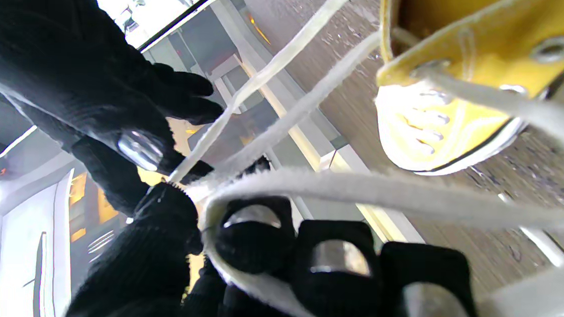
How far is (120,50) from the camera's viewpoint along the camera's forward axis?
128mm

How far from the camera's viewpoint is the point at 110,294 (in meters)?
0.074

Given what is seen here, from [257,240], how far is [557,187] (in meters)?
0.169

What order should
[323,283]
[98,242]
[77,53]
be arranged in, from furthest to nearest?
[98,242], [77,53], [323,283]

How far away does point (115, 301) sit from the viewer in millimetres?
73

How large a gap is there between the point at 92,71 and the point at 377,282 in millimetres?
130

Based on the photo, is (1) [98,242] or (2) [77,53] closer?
(2) [77,53]

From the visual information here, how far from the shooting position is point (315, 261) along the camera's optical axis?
0.271ft

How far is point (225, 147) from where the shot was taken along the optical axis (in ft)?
2.266

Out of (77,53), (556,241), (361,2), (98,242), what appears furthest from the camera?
(98,242)

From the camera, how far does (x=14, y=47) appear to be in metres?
0.094

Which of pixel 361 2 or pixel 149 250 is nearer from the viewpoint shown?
pixel 149 250

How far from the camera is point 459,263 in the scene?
8.5 centimetres

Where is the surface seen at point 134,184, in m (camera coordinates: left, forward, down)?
(0.075, 0.136, 0.013)

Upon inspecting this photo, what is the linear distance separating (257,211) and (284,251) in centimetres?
1.7

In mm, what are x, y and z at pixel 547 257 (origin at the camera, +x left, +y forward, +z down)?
(-181, 189, 68)

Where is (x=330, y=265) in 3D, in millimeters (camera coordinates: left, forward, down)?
(-14, 80, 32)

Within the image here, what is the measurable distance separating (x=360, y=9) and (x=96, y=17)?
0.230 metres

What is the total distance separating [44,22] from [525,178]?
0.253 metres

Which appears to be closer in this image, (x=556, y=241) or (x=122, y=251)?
(x=122, y=251)

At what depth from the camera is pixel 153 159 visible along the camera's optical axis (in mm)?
116

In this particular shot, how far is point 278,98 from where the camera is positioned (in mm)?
704
